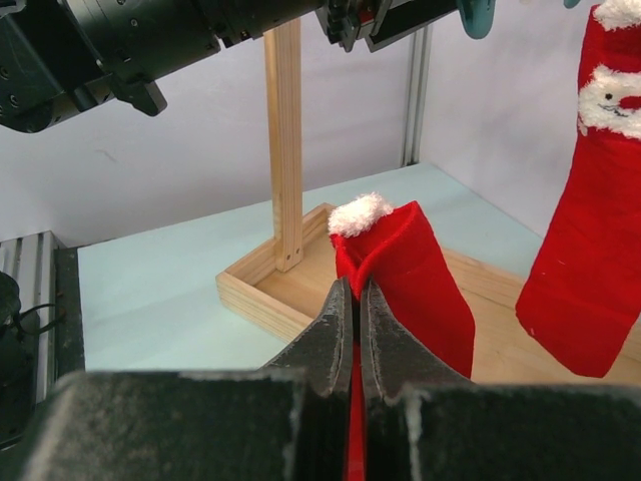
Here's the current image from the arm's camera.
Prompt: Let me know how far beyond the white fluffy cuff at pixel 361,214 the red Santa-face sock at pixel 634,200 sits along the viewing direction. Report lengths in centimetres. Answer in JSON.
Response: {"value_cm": 5.7}

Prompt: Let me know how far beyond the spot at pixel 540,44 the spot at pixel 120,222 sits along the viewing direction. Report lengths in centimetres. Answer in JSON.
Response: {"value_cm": 19.7}

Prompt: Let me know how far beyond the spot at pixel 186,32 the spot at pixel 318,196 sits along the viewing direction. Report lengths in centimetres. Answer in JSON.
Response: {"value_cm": 64.9}

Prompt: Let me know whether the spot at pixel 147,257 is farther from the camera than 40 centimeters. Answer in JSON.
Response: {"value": true}

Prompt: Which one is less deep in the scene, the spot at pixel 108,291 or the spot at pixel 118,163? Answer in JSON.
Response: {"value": "spot at pixel 108,291"}

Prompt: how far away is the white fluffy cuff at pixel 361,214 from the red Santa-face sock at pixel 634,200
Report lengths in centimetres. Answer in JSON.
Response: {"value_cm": 16.9}

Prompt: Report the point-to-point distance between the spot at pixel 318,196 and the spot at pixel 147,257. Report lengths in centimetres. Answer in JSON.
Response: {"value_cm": 32.4}

